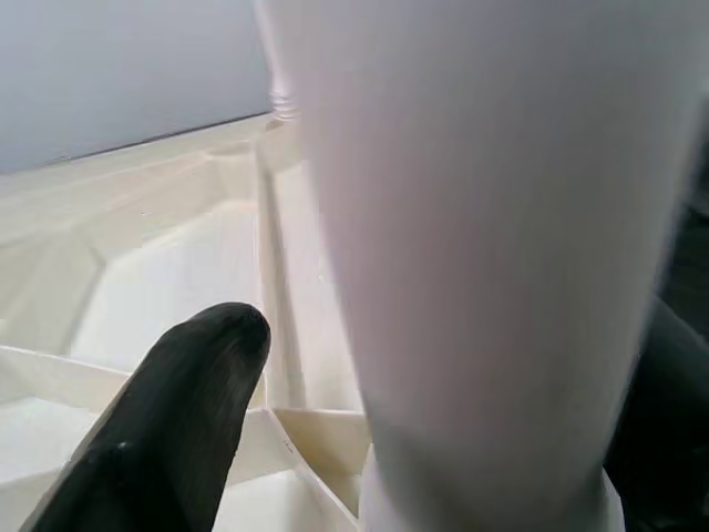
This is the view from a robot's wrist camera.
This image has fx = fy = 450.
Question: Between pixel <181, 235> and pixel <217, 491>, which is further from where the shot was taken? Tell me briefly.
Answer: Looks like pixel <181, 235>.

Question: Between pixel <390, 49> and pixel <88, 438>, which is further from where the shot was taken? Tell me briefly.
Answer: Looks like pixel <390, 49>.

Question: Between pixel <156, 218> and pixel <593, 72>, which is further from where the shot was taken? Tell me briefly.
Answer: Looks like pixel <156, 218>.

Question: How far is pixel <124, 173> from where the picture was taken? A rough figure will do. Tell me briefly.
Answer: Somewhere near 281 mm.

